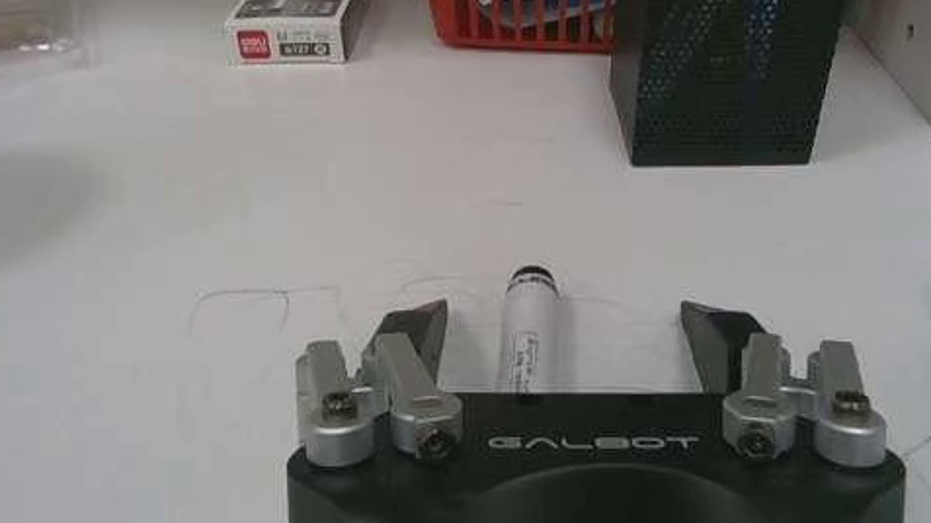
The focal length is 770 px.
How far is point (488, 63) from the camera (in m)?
0.38
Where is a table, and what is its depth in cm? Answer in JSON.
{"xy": [149, 264], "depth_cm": 24.9}
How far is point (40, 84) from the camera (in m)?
0.36
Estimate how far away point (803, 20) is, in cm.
27.1
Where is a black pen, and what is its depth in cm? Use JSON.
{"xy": [533, 334], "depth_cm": 20.7}
